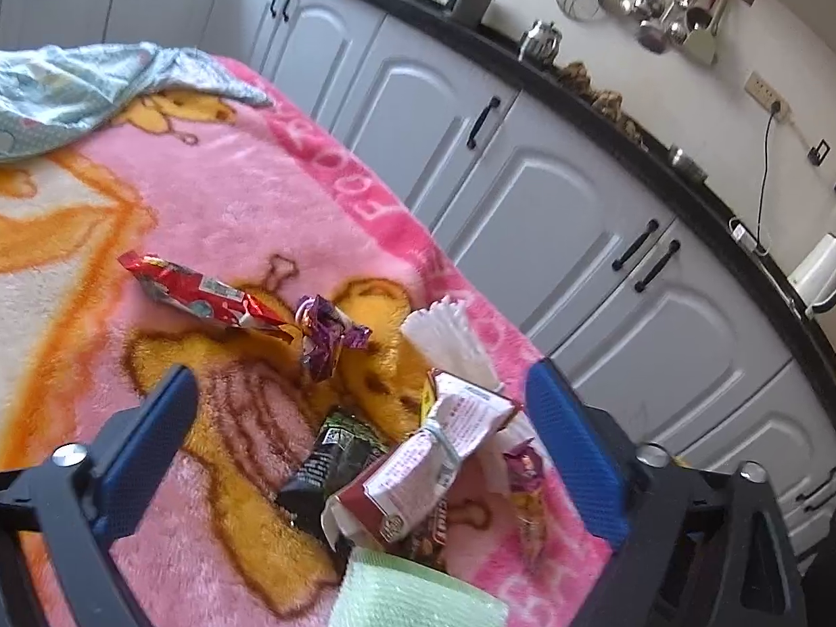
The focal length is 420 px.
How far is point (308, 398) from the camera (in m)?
0.224
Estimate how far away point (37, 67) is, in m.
0.303
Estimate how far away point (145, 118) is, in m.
0.361
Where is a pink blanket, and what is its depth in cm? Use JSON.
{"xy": [9, 324], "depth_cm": 16.5}
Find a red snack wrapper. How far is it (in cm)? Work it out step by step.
Position in the image: (174, 284)
Endpoints: (197, 317), (213, 278)
Size in the image = sqrt((213 - 197)**2 + (317 - 278)**2) = 42 px
True size ~ 2.4 cm
Depth = focal length * true size / size in the image = 420 * 2.4 / 42 = 24.0 cm
